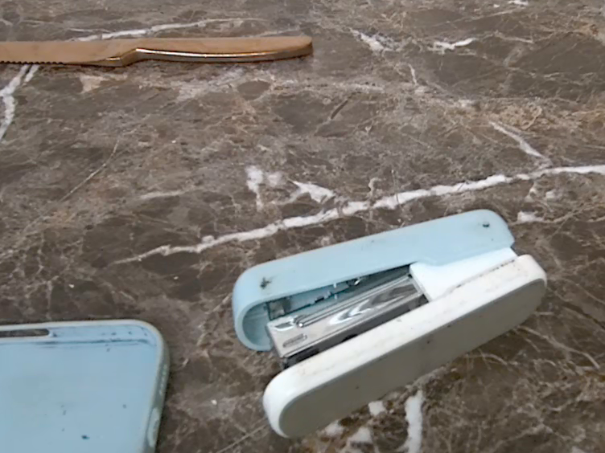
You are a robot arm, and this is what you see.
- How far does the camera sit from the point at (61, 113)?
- Approximately 30.2 cm
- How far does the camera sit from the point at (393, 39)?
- Approximately 33.0 cm
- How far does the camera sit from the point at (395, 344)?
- Approximately 16.2 cm
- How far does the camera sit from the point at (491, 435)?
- Approximately 16.6 cm
